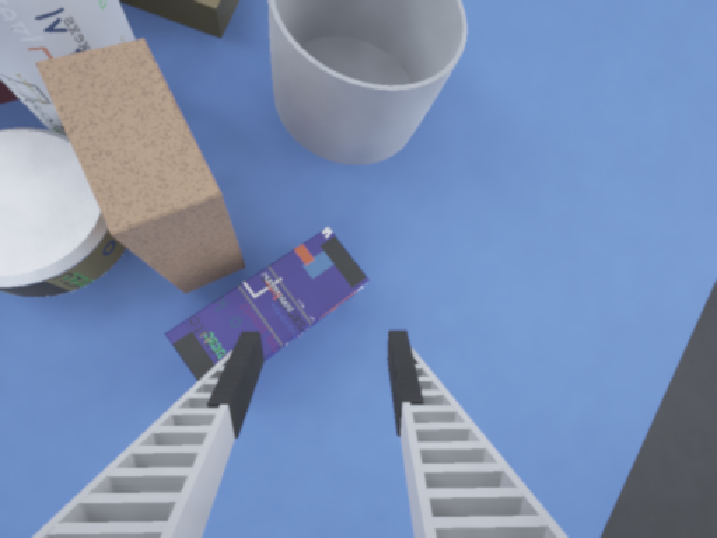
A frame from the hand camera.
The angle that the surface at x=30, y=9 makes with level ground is 90°.
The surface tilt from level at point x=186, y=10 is 90°.
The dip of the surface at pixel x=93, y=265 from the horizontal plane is 90°.
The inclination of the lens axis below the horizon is 71°.
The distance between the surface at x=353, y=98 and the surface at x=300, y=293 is 4.2 inches.
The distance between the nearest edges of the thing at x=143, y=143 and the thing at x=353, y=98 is 2.6 inches.
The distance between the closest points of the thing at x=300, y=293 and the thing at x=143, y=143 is 0.6 inches.
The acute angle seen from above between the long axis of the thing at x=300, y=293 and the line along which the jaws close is 38°.
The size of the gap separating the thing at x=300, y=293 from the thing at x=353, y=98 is 2.5 inches.
